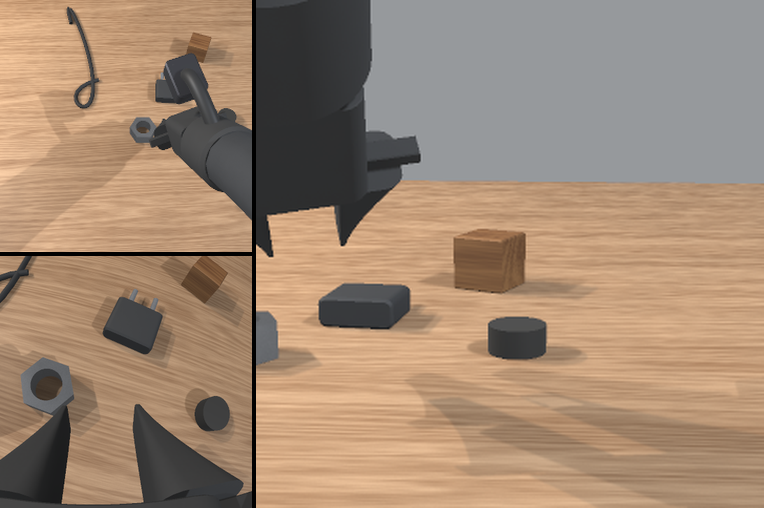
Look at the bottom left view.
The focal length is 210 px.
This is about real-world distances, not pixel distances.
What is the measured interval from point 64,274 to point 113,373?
4.11 inches

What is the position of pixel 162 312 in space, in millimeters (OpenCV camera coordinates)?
(33, -61, 177)

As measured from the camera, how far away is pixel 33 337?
0.145 meters

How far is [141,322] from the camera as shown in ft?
0.495

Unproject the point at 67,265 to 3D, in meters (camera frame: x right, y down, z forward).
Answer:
(-0.053, -0.111, 0.170)

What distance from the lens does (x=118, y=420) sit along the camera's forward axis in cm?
14.4

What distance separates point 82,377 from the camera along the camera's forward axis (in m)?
0.146

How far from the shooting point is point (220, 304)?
7.79 inches

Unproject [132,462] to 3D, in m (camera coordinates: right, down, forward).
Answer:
(0.005, 0.056, 0.138)

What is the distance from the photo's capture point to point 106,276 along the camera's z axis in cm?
17.5

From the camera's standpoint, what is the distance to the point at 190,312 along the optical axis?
0.603 feet

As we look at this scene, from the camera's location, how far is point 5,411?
127 mm

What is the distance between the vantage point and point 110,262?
0.594 feet
